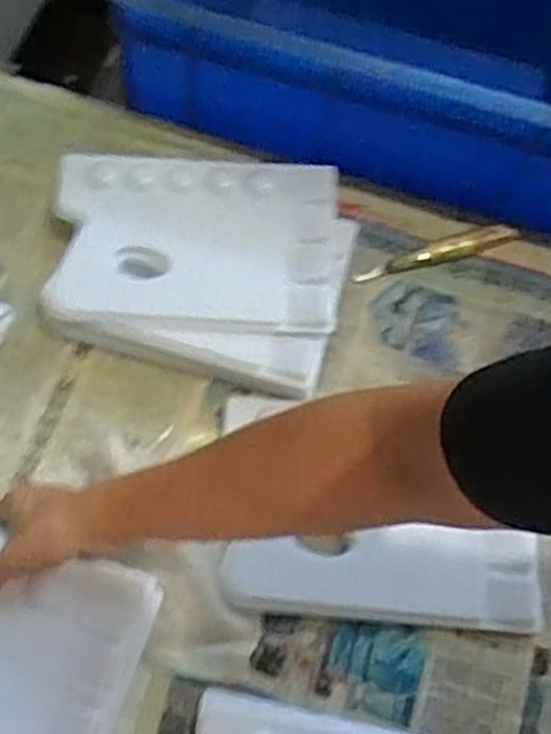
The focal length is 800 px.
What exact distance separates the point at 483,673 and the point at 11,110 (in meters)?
0.63

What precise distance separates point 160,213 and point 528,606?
1.359 feet

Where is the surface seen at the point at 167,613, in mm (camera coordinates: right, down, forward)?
(-80, 177, 575)

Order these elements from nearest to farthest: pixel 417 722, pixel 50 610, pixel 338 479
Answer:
pixel 338 479
pixel 50 610
pixel 417 722

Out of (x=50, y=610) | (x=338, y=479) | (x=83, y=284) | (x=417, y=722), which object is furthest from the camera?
(x=83, y=284)

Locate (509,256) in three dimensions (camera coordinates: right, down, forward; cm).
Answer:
(20.3, -9.9, 72.6)

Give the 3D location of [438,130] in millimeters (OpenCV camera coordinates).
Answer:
(134, -199, 678)

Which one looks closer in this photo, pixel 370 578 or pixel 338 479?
pixel 338 479

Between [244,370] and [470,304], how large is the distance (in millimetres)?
212

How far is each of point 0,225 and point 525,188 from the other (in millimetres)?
468

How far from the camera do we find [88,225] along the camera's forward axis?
2.167ft

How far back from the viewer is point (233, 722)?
1.706ft

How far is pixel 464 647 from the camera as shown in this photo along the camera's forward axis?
1.971 ft

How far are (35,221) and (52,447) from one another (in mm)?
213

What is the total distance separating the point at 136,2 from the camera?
64.1cm

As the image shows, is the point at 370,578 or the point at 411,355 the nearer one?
the point at 370,578

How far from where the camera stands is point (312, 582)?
593 millimetres

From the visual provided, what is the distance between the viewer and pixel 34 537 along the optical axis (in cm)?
48.9

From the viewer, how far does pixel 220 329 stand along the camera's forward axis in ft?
2.10

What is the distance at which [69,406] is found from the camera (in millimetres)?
640

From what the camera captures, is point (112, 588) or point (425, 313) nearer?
point (112, 588)

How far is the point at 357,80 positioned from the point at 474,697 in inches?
18.63

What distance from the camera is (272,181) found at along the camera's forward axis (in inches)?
27.20
